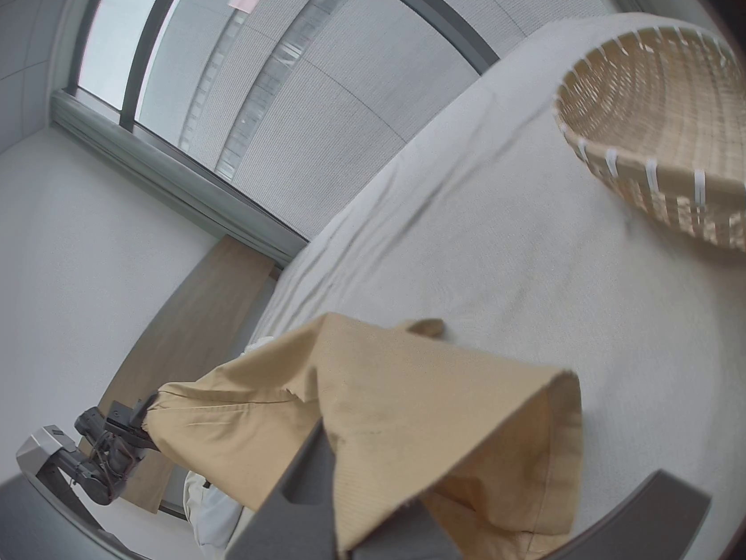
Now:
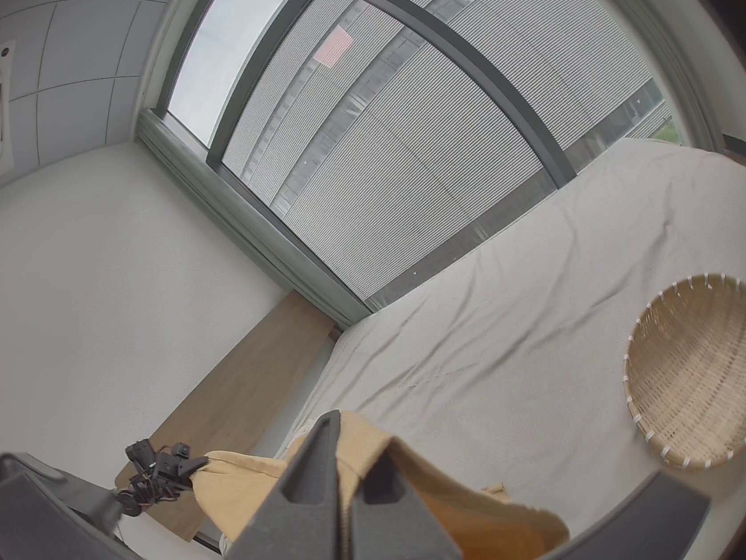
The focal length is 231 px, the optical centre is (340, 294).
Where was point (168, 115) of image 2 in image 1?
[80, 90]
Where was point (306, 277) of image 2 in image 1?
[234, 216]
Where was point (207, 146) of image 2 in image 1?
[119, 108]
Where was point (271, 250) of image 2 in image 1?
[194, 195]
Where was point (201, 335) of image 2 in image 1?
[132, 295]
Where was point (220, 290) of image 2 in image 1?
[148, 247]
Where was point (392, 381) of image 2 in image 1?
[315, 288]
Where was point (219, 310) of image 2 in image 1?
[148, 267]
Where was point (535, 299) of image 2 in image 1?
[451, 156]
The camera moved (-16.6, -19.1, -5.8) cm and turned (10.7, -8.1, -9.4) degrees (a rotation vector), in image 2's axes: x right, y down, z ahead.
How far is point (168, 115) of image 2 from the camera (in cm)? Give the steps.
Same point in image 1: (80, 90)
Lens distortion: too large to triangulate
Estimated depth ≈ 142.0 cm
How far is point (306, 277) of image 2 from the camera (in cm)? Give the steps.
Same point in image 1: (234, 216)
Lens distortion: too large to triangulate
Estimated depth ≈ 149.7 cm
